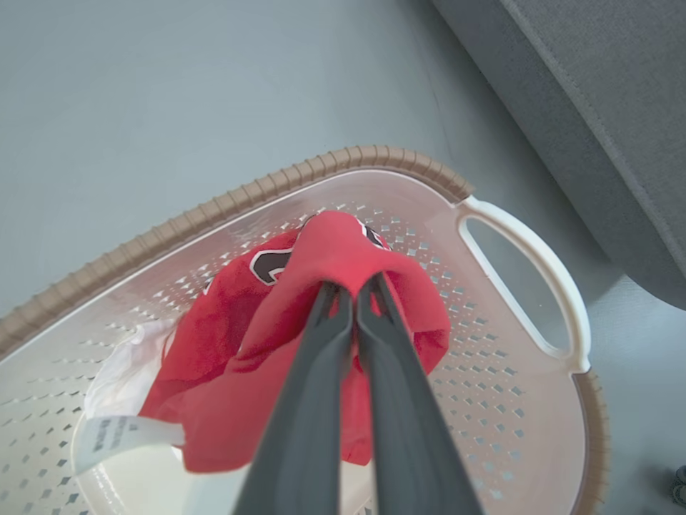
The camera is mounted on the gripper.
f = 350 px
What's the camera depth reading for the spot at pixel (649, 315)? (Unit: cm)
~42.5 centimeters
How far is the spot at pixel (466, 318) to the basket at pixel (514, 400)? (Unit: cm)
~5.8 centimeters
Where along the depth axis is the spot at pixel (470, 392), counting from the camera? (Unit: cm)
~24.3 centimeters
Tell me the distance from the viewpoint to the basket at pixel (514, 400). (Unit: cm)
~21.4 centimeters
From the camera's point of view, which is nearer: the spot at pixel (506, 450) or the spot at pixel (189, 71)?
the spot at pixel (506, 450)
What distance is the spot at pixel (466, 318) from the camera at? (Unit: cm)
~22.4 centimeters
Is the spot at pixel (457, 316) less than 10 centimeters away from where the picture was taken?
no
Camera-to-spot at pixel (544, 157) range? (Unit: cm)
~34.1 centimeters
